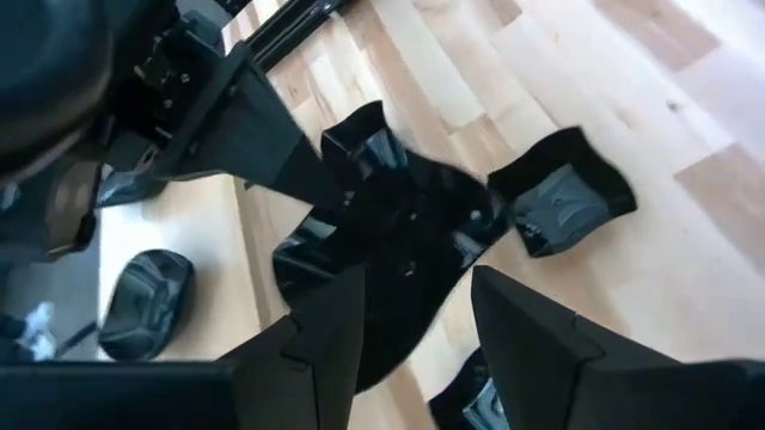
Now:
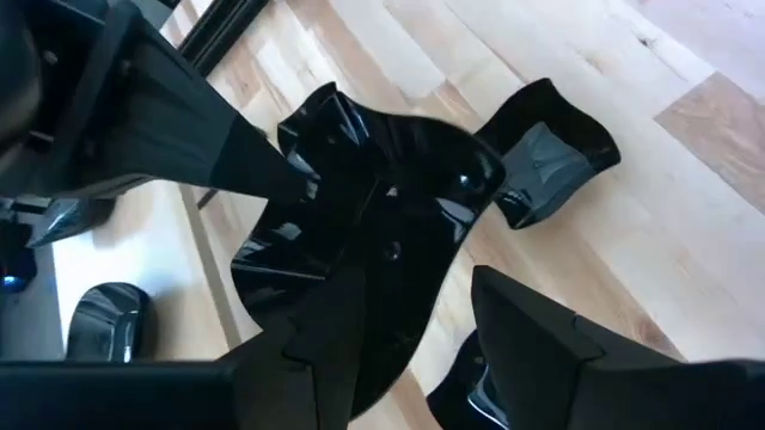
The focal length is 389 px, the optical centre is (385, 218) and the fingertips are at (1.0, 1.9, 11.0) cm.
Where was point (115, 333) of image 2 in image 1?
[154, 297]
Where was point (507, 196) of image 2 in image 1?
[525, 228]
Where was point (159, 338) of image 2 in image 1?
[195, 308]
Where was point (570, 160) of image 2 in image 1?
[590, 203]
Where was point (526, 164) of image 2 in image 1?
[548, 201]
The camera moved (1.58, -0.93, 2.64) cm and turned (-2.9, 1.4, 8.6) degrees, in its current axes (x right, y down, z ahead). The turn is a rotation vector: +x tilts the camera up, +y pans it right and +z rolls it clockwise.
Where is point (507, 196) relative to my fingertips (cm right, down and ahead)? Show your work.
Match in image 1: (525, 228)
Lens distortion: small
Corrected for the turn = (525, 228) rotated by (2.9, -1.4, -8.6) degrees = (513, 188)
Parallax in y = 188 - 196 = -8 px, too small to triangulate
Depth by eye ~ 29.0 cm
Right of the camera = (x - centre x) * depth / focal length = (507 - 385) * 29.0 / 389 = 9.1 cm
Down from the camera = (y - centre y) * depth / focal length = (196 - 218) * 29.0 / 389 = -1.6 cm
From the fingertips = (right, down, depth) - fingertips = (9.1, -1.6, 29.0) - (1.0, 1.9, 11.0) = (8.1, -3.5, 18.0) cm
Between the fingers? no
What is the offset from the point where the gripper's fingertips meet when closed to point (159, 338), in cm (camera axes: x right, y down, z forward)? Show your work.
Match in image 1: (195, 308)
Lens distortion: small
Corrected for the turn = (195, 308) rotated by (2.9, -1.4, -8.6) degrees = (200, 316)
Parallax in x = 200 - 159 = 41 px
Pixels from centre = 200 - 385 = -185 px
Depth = (focal length * move right - pixels from centre * move ahead) / parallax = (389 * 1.58 - (-185) * 2.64) / 41 = (614.62 - (-488.4)) / 41 = 1103.02 / 41 = 26.9 cm
Right of the camera ~ -15.8 cm
Down from the camera ~ 8.4 cm
From the fingertips = (right, down, depth) - fingertips = (-15.8, 8.4, 26.9) - (1.0, 1.9, 11.0) = (-16.8, 6.5, 15.9) cm
Between the fingers? no
